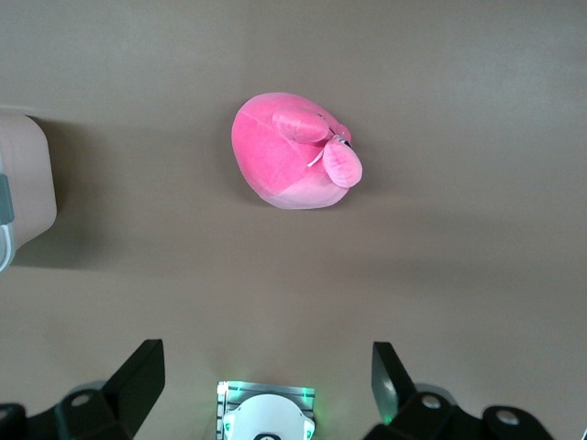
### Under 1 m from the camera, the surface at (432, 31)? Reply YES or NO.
YES

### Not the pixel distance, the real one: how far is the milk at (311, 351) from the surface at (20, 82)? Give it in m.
not found

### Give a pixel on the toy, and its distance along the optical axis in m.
(292, 151), 0.421 m

